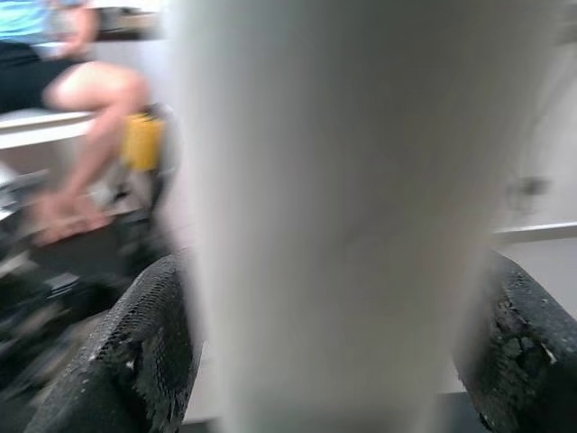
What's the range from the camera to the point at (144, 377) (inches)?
Roughly 2.5 in.
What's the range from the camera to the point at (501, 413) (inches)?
Roughly 2.6 in.
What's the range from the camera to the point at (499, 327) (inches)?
Roughly 2.6 in.
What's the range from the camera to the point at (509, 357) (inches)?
Roughly 2.5 in.
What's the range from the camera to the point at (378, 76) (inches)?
Roughly 1.7 in.
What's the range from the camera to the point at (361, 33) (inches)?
Roughly 1.6 in.
